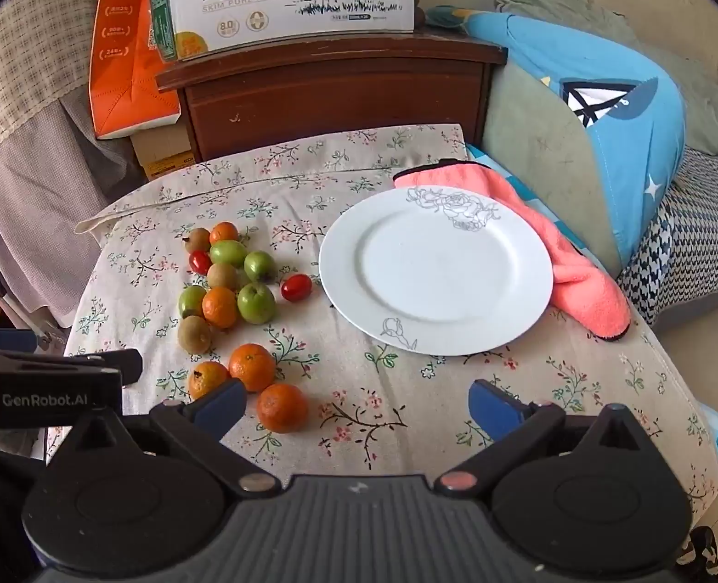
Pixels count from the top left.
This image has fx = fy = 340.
[request] depth from camera for the orange bag seen at x=128, y=70
I need it in inches.
[reply] 15.2 in.
[request] The spot at pixel x=74, y=251 or the white plate seen at x=435, y=267: which one is nearer the camera?
[reply] The white plate seen at x=435, y=267.
[request] Compute the depth of the spot at pixel x=372, y=394 in camera coordinates. I need it in inches.
[reply] 8.7 in.
[request] Which is the more faraway one, the spot at pixel x=184, y=225 or the pink towel seen at x=578, y=264?
[reply] The spot at pixel x=184, y=225.
[request] Who is nearer to the camera, the spot at pixel x=485, y=277 or the dark wooden cabinet seen at x=334, y=93?
[reply] The spot at pixel x=485, y=277.
[request] Say the depth of the spot at pixel x=588, y=52. I need it in inches.
[reply] 9.6 in.
[request] How far away does the spot at pixel x=423, y=173 sit from the point where this was shot? I need it in inches.
[reply] 14.8 in.
[request] Estimate the distance that separates the white plate seen at x=435, y=267 and the dark wooden cabinet seen at x=334, y=93. I need it in inches.
[reply] 11.7 in.
